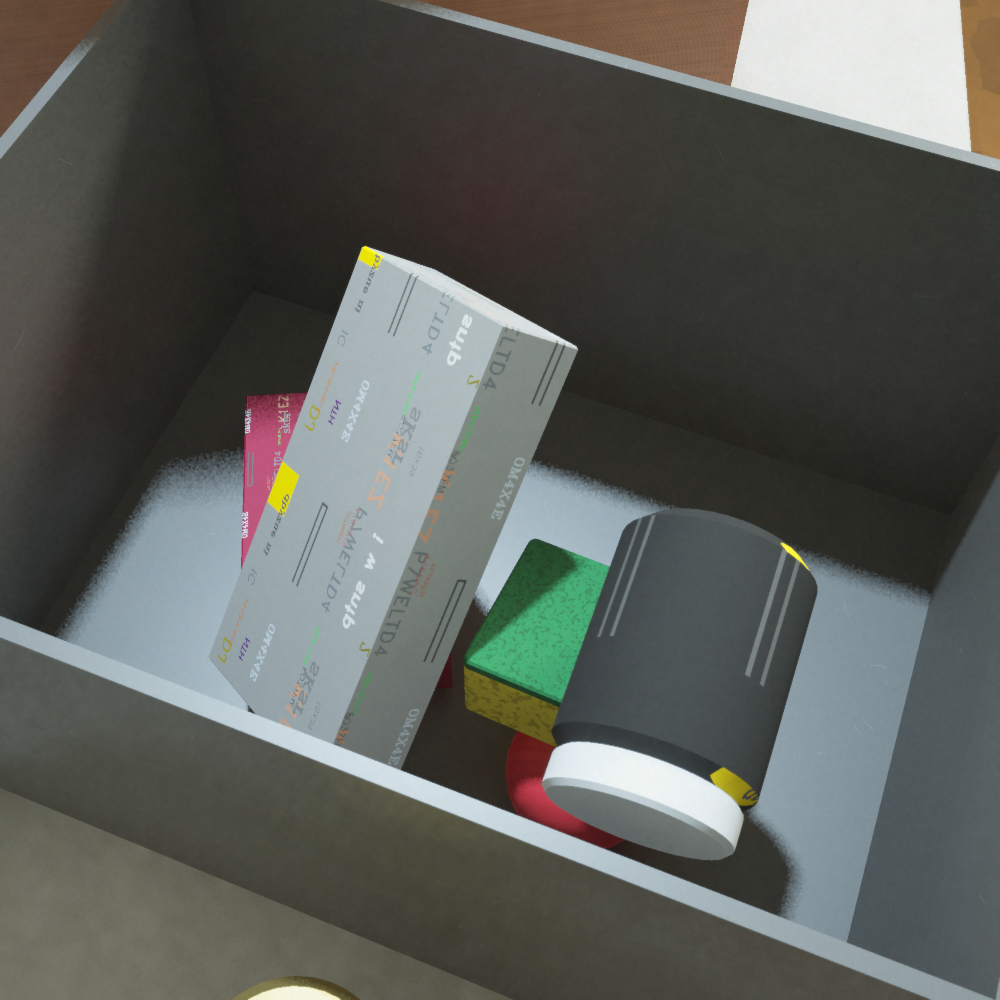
What's the z-distance of the box at pixel 387,506 from the camera? No need to be exact.
Answer: ~18 inches.
Checking: how far is the jar at pixel 681,682 from the spot at pixel 208,993? No need to be exact.
Answer: ~10 inches.
Checking: how far is the spot at pixel 752,753 from my camera right now? No need to be exact.
Answer: ~16 inches.
i need the depth for the jar at pixel 681,682
No need to be exact.
Answer: ~16 inches.
depth from camera for the spot at pixel 473,618
No need to be exact.
Answer: ~24 inches.
what is distance between the spot at pixel 473,618 and the box at pixel 387,506
No need to be exact.
Answer: ~6 inches.
I'd like to know the distance between the spot at pixel 752,753 and the spot at pixel 449,113. No need to be exact.
Answer: ~12 inches.
Could you check if the spot at pixel 449,113 is closer to the camera than 35 inches? Return a boolean.
Answer: True
